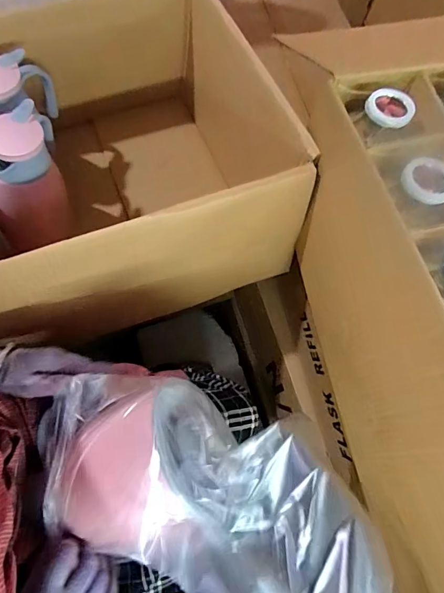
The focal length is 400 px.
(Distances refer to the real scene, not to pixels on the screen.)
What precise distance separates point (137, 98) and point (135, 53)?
0.341 ft

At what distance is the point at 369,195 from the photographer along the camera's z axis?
1.745 feet

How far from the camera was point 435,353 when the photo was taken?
17.47 inches

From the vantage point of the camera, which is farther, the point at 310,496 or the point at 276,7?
the point at 276,7

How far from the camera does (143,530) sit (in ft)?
1.11

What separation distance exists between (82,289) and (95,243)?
0.08 m

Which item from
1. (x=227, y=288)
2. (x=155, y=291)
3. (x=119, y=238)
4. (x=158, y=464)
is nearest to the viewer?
(x=158, y=464)

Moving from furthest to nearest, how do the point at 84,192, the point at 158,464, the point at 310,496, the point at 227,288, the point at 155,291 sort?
the point at 84,192 → the point at 227,288 → the point at 155,291 → the point at 310,496 → the point at 158,464

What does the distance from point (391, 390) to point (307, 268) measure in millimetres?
216

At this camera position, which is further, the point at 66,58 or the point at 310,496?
the point at 66,58

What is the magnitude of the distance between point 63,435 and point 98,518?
0.09 metres

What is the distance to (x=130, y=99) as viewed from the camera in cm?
85.8

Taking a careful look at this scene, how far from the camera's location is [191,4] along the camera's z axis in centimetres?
70.8

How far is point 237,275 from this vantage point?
66.5 cm

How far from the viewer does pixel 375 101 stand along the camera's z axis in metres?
0.53

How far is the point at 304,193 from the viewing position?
0.59 meters

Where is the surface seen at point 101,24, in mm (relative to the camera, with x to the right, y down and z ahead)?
(-225, -504, 694)

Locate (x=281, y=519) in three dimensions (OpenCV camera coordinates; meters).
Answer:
(0.051, 0.206, 0.389)

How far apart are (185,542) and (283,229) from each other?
1.445 ft

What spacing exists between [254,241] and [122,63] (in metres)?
0.49

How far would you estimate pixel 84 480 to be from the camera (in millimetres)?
390

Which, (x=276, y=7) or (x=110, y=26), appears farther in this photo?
(x=276, y=7)

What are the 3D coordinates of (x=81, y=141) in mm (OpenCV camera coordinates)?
(-312, -339, 822)
